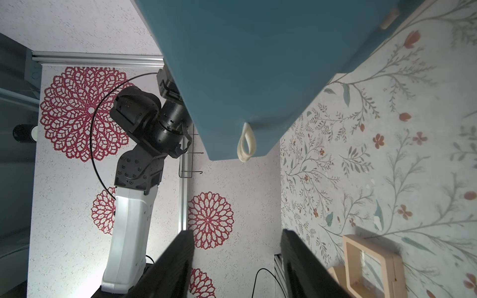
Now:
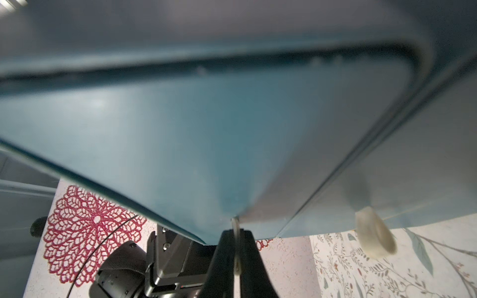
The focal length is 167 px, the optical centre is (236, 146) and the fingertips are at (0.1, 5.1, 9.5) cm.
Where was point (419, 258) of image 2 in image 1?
[344, 100]
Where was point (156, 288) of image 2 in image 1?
[169, 92]
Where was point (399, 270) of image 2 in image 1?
[331, 116]
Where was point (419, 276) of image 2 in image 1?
[341, 112]
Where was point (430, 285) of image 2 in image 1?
[345, 113]
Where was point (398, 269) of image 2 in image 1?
[331, 116]
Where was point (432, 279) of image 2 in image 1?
[347, 108]
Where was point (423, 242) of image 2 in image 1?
[349, 86]
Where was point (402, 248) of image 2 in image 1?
[337, 100]
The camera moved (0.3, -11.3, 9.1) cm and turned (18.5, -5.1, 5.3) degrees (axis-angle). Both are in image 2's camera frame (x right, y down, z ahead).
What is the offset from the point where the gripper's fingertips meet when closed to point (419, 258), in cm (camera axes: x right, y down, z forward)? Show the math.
Same point in image 1: (344, 100)
Lens distortion: small, but non-square pixels can throw off triangulation
Estimated depth ≈ 18.0 cm
Right of the camera ≈ 19.8 cm
Down from the camera ≈ 11.4 cm
Offset = (right, down, depth) - fingertips = (19.8, 11.4, 18.0) - (0.1, 5.1, 9.5) = (19.7, 6.3, 8.5) cm
Is that point where the fingertips would close? no
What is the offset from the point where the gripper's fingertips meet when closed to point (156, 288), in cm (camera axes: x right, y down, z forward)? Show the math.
Same point in image 1: (169, 92)
Lens distortion: small, but non-square pixels can throw off triangulation
Estimated depth ≈ 18.3 cm
Right of the camera ≈ -8.8 cm
Down from the camera ≈ 14.7 cm
Offset = (right, down, depth) - fingertips = (-8.8, 14.7, 18.3) - (0.1, 5.1, 9.5) = (-8.9, 9.6, 8.8) cm
Is that point where the fingertips would close? no
